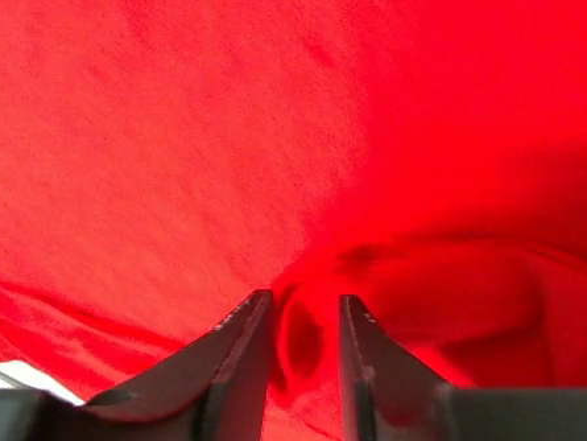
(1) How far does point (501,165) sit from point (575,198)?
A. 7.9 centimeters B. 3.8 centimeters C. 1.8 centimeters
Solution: C
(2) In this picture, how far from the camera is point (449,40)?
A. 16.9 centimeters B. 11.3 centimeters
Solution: B
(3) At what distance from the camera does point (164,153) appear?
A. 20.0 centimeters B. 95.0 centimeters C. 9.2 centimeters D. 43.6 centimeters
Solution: A
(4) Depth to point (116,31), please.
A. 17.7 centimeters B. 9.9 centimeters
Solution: A
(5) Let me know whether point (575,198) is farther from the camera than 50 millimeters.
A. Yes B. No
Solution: A
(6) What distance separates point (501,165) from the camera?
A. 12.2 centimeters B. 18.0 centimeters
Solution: A
